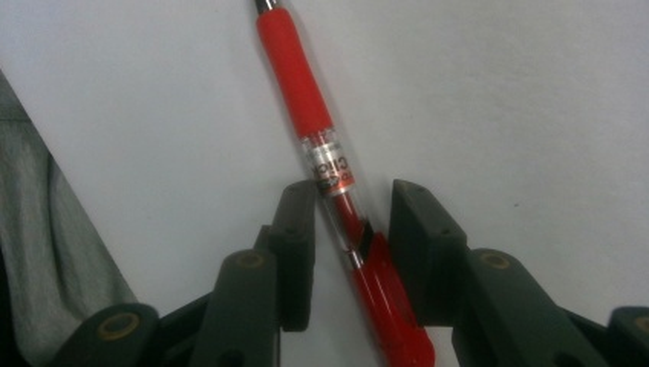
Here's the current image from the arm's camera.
### Guess how far point (55, 219) is from the lens. No need to be exact. Answer in a sentence.
Judging by eye, point (55, 219) is 22 cm from the camera.

### Guess how far the pen at (306, 100) is from the lens. No need to be exact. Answer in a sentence.
Judging by eye, the pen at (306, 100) is 10 cm from the camera.

### Guess how far point (52, 254) is from the lens. No need to be exact. Answer in a sentence.
Judging by eye, point (52, 254) is 22 cm from the camera.

### Guess how far point (565, 97) is from the lens. No need to be exact. Answer in a sentence.
Judging by eye, point (565, 97) is 11 cm from the camera.

